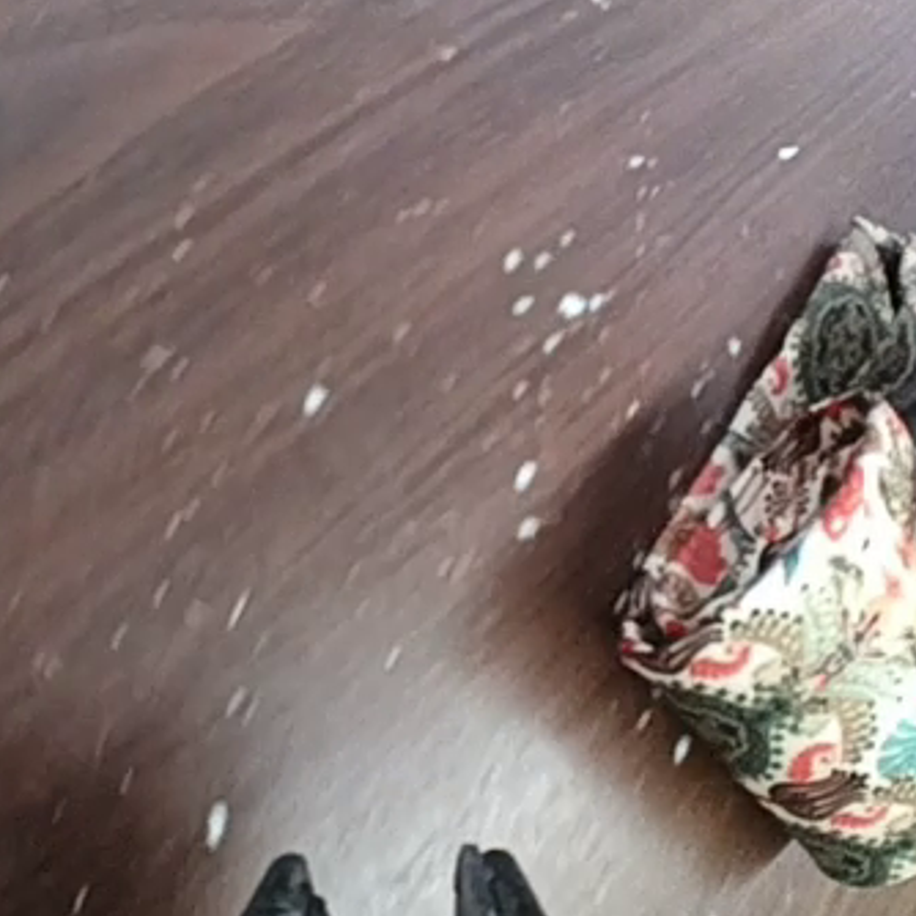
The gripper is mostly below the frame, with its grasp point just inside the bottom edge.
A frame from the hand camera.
From this vantage point, how far off is the patterned fabric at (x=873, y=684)? I'd say 137 millimeters.
quick check: the patterned fabric left or right of the tool tip Right, judging by the image.
